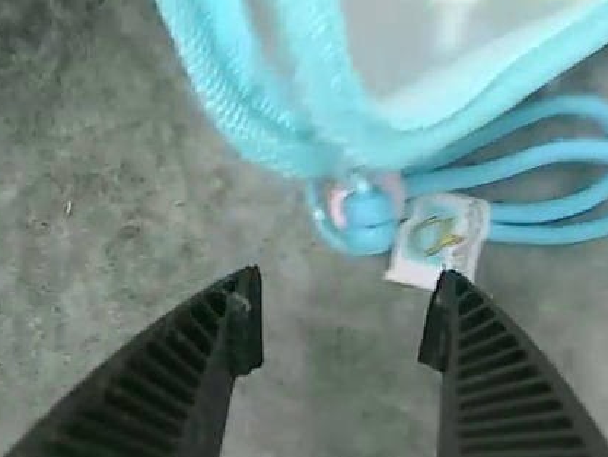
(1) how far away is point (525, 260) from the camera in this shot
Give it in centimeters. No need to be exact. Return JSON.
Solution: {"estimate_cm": 20}
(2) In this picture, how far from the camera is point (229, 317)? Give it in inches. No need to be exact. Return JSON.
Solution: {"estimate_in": 5}
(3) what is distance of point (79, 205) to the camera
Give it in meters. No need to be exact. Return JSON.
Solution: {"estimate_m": 0.17}
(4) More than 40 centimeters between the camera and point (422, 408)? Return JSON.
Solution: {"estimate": false}
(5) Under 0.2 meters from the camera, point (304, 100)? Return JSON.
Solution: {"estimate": true}
